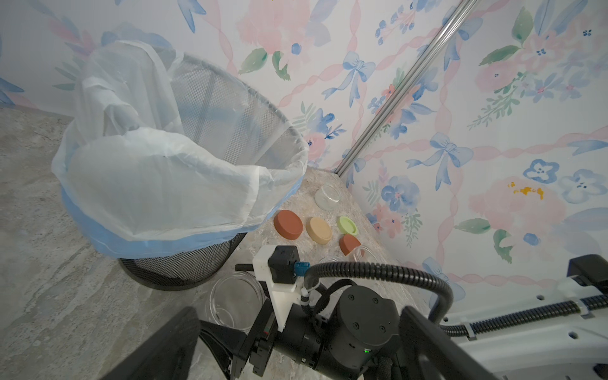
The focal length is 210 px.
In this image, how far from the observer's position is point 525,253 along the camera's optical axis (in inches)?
22.46

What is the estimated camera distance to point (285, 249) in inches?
9.57

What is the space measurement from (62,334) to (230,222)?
0.826 ft

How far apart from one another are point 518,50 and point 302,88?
0.621m

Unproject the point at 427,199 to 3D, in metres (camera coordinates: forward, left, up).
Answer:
(0.764, -0.458, -0.020)

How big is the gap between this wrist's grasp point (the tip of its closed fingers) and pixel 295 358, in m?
0.209

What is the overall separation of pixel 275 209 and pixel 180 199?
0.332ft

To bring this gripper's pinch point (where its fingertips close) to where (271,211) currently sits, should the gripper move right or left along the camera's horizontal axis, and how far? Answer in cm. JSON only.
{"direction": "left", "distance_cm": 3.2}

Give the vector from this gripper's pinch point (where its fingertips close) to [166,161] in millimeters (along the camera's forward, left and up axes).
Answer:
(69, 103, 73)

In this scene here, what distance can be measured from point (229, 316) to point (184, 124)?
308 millimetres

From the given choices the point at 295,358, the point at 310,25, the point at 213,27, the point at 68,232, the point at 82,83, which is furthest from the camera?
the point at 310,25

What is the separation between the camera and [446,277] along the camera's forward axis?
703 millimetres

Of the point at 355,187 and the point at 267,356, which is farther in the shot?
the point at 355,187

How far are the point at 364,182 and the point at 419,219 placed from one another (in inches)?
10.68

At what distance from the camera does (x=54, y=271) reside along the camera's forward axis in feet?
0.936

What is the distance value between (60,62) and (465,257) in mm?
1114

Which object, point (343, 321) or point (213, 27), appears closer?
point (343, 321)

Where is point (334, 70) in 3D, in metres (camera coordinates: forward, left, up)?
(0.683, -0.111, 0.371)

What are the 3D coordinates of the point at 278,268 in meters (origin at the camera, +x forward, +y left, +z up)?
(0.225, 0.022, -0.074)

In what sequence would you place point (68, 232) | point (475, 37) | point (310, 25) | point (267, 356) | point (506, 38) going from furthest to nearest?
1. point (475, 37)
2. point (506, 38)
3. point (310, 25)
4. point (68, 232)
5. point (267, 356)

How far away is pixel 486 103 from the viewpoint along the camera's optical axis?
2.139ft

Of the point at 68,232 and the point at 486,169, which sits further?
the point at 486,169

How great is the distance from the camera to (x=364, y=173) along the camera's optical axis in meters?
0.969

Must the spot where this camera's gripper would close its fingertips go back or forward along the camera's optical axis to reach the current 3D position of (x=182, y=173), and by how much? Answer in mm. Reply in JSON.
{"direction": "forward", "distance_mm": 75}

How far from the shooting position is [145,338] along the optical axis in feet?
0.950

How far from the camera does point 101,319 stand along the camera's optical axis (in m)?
0.279

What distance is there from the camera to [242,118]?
36.3cm
